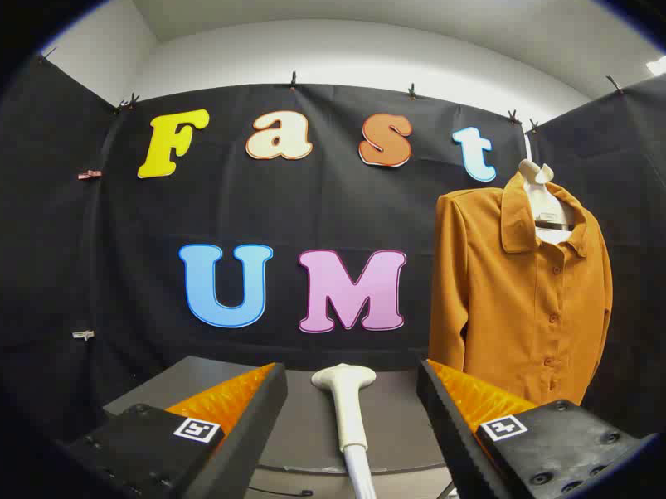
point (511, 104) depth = 45 in
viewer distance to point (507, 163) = 44 in
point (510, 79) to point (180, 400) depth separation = 31 in
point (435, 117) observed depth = 41 in
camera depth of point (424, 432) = 12 in
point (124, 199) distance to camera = 33 in
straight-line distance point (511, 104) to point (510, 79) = 12 in
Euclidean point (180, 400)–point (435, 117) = 57 in
